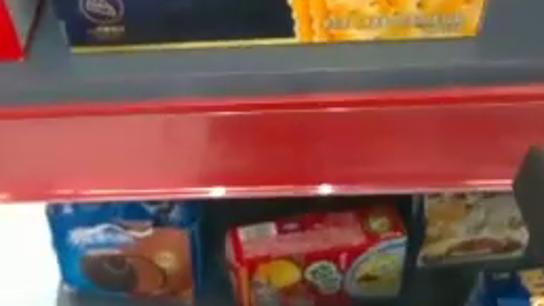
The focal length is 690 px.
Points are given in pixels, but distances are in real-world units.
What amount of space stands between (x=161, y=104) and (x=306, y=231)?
343mm

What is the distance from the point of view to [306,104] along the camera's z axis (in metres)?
0.26

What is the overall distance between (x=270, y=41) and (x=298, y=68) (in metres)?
0.02

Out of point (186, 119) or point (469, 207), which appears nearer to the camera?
point (186, 119)

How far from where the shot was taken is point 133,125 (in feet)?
0.88

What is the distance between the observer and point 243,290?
1.975 feet

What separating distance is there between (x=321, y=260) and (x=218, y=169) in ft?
1.08

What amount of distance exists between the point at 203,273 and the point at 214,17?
1.338 ft

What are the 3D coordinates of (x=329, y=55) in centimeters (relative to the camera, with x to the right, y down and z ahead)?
(2.1, -3.6, 27.3)

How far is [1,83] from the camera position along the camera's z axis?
272 millimetres

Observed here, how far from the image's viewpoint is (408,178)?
27.8cm

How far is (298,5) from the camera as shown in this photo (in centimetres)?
26.3

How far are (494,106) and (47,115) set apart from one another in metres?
0.17

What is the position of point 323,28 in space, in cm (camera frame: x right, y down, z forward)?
(1.9, -4.7, 27.2)

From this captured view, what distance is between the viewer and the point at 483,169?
0.917 ft

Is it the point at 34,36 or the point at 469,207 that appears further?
the point at 469,207

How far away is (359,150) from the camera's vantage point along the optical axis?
0.892ft

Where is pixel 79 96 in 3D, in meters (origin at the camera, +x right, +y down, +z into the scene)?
(-0.075, -0.022, 0.267)

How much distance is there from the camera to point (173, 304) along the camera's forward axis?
63.0 centimetres

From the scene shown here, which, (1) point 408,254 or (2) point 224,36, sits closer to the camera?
(2) point 224,36

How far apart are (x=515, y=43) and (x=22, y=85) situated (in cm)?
19.1
